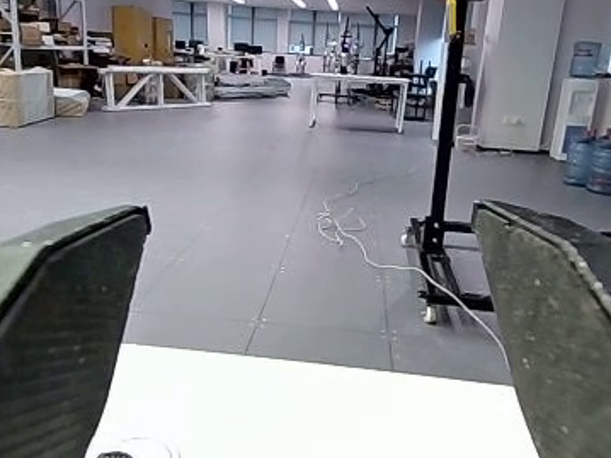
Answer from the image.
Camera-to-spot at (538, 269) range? 0.077 meters
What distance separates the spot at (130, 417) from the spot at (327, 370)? 0.168 meters
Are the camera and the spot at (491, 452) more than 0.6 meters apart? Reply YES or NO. NO
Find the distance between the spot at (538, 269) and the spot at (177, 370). 0.420 meters
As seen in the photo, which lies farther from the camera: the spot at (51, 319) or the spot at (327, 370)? The spot at (327, 370)
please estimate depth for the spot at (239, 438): 0.385 meters
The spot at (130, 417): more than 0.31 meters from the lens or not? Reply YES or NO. YES
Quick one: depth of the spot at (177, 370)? 0.454 meters
